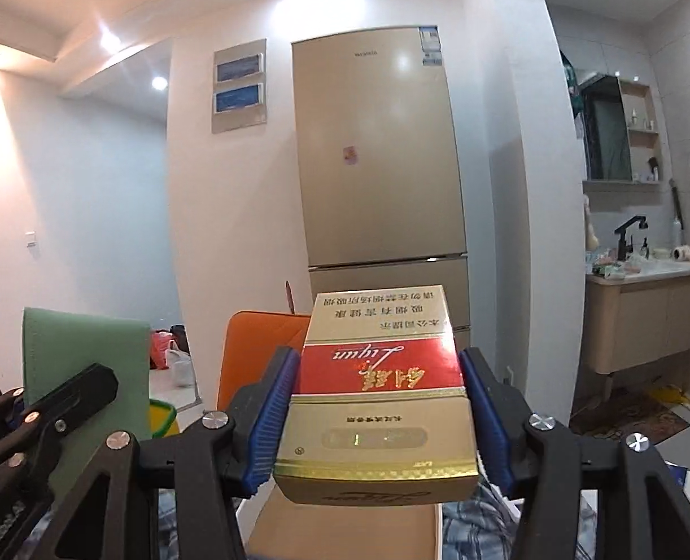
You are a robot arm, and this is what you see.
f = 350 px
What's the distance from my viewpoint to the open flat cardboard box lid at (348,536)? Reply in plain English.
0.34 m.
In the actual world, the open flat cardboard box lid at (348,536) is how far from point (575,407)? Reply in plain English.
Just about 1.75 m.
What is the distance between the camera and point (441,207)? Reply in plain English.
Looks like 1.05 m.
